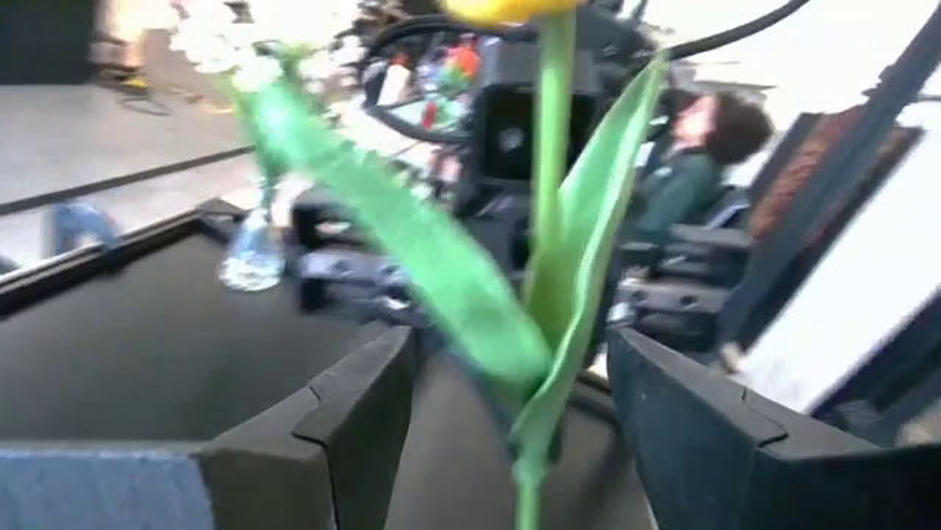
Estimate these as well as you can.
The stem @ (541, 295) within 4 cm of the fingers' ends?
Yes.

